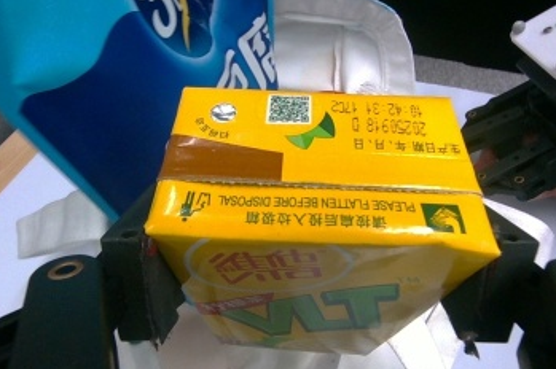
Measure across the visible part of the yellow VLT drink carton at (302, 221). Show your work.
Real size ≈ 6.8 cm
Edge pixels: (150, 215), (490, 229)
Size in pixels = √((490 - 150)² + (229 - 215)²) = 340 px
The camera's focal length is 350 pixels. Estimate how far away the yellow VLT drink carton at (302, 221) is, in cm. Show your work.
Depth = focal length · real size / size in pixels = 350 · 6.8 / 340 = 7.0 cm
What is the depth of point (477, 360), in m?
0.23
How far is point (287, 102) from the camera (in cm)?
8.5
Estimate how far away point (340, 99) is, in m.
0.09
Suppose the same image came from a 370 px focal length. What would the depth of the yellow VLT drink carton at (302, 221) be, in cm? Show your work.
Depth = focal length · real size / size in pixels = 370 · 6.8 / 340 = 7.4 cm
